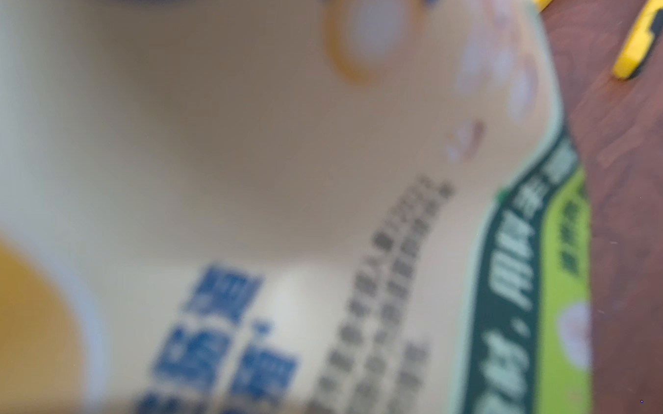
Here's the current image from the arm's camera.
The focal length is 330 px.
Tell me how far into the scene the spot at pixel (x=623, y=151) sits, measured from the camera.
5.9 inches
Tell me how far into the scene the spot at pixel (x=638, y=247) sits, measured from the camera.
5.3 inches
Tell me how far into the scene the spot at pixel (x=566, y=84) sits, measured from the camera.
6.7 inches
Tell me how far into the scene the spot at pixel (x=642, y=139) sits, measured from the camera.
5.8 inches
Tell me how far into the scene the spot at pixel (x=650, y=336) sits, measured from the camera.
4.9 inches
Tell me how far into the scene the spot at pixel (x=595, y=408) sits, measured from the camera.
4.9 inches
